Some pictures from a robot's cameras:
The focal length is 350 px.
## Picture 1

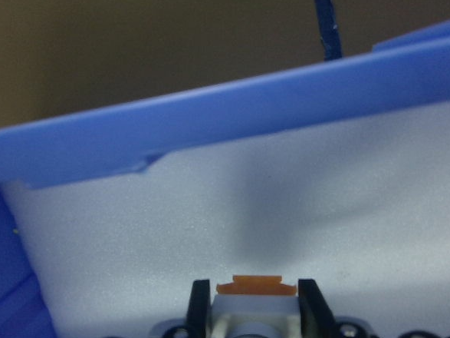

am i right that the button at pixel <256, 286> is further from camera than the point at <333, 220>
No.
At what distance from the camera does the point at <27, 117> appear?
From the viewpoint of this photo, the point at <27, 117> is 226 millimetres away.
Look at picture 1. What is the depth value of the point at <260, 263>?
The camera is separated from the point at <260, 263> by 223 millimetres.
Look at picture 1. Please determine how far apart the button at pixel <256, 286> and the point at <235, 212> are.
The vector from the button at pixel <256, 286> to the point at <235, 212> has a length of 64 millimetres.
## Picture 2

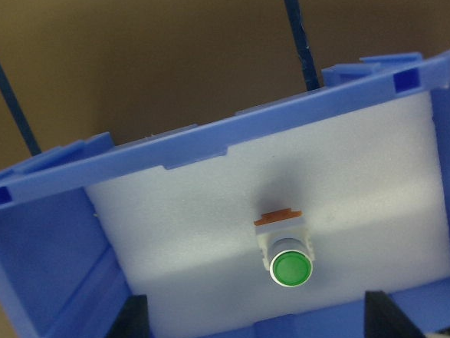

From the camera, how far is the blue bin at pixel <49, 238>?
The blue bin at pixel <49, 238> lies at roughly 239 millimetres from the camera.
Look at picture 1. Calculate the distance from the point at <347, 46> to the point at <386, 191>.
The vector from the point at <347, 46> to the point at <386, 191> has a length of 85 millimetres.
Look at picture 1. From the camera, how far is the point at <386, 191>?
The distance between the lens and the point at <386, 191> is 202 millimetres.
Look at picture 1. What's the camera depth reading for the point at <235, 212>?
The distance from the camera to the point at <235, 212> is 218 millimetres.
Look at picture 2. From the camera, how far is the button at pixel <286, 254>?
The distance from the camera to the button at pixel <286, 254> is 255 millimetres.
